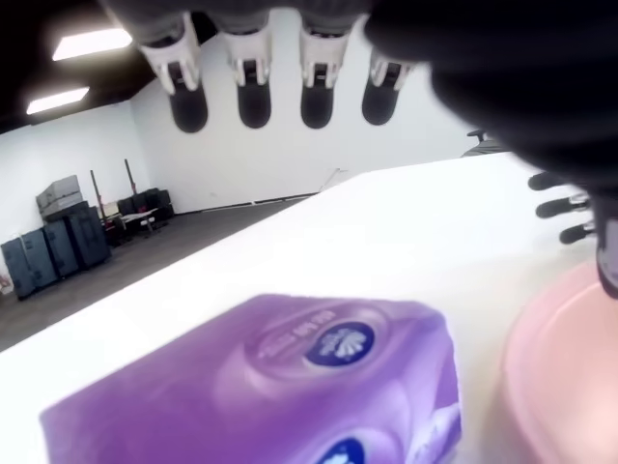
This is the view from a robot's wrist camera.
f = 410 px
the point at 385,389 z-depth = 9 cm
the pack seen at 290,376 depth estimate = 10 cm
the point at 150,416 depth from viewpoint = 9 cm
the point at 111,423 depth from viewpoint = 9 cm
